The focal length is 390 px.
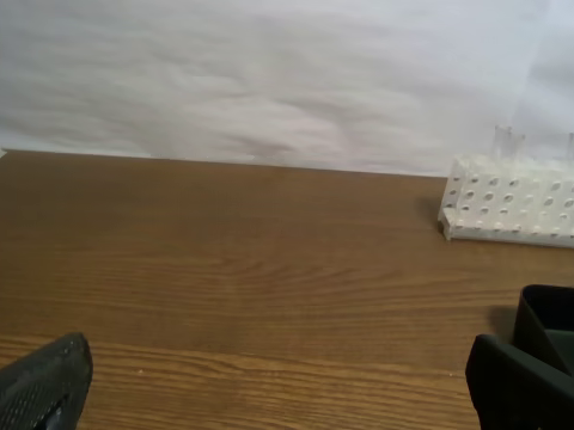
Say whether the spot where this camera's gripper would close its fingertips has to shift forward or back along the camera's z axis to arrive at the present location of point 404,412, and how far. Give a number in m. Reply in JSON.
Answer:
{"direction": "forward", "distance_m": 0.174}

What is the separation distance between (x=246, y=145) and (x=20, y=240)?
0.338 metres

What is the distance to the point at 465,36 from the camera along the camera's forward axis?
530 mm

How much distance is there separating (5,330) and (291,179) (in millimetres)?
396

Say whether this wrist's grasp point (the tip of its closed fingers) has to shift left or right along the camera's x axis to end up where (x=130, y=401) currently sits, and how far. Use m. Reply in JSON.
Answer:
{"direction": "left", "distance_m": 0.107}

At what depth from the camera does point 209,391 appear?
0.911 ft

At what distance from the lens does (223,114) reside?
601mm

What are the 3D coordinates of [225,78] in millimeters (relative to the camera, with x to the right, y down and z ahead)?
(-92, -204, 575)

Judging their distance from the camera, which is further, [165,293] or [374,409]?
[165,293]

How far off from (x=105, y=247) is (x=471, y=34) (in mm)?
542

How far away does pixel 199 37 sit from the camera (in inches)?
21.61

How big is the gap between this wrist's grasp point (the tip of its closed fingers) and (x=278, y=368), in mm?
217

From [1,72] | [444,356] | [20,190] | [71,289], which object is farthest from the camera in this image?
[1,72]

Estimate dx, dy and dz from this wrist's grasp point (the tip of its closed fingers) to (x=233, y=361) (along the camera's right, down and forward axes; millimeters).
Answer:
(-39, 78, 204)

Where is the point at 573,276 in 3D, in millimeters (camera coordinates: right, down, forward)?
(306, 66, 418)

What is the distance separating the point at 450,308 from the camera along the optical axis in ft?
1.197

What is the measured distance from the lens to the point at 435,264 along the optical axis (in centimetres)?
42.5

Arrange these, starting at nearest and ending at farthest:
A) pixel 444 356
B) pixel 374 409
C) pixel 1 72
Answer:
1. pixel 374 409
2. pixel 444 356
3. pixel 1 72

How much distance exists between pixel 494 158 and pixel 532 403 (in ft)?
1.483

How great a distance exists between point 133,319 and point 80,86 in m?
0.435

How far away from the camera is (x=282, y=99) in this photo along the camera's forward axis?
0.584 meters

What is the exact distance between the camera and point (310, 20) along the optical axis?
1.740ft

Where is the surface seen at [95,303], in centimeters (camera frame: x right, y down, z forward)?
(-17.4, 8.1, 34.5)

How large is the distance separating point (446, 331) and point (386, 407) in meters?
0.101

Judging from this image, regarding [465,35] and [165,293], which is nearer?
[165,293]

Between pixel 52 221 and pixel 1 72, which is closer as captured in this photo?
pixel 52 221

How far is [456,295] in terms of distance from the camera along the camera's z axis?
381 mm
